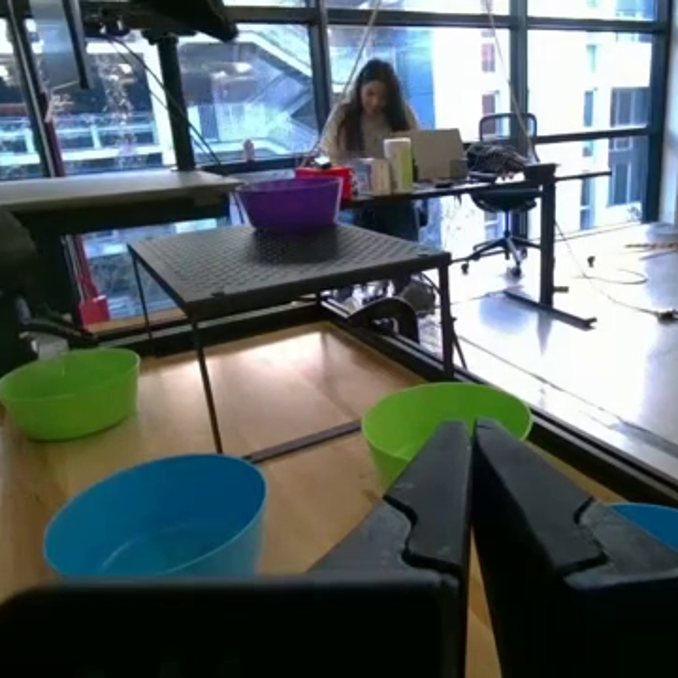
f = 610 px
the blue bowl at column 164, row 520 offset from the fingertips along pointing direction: 23.3 cm
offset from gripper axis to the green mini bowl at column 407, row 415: Left 1.7 cm, then down 16.6 cm
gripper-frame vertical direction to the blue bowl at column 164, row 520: Down
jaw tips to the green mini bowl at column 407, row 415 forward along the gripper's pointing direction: 33.2 cm
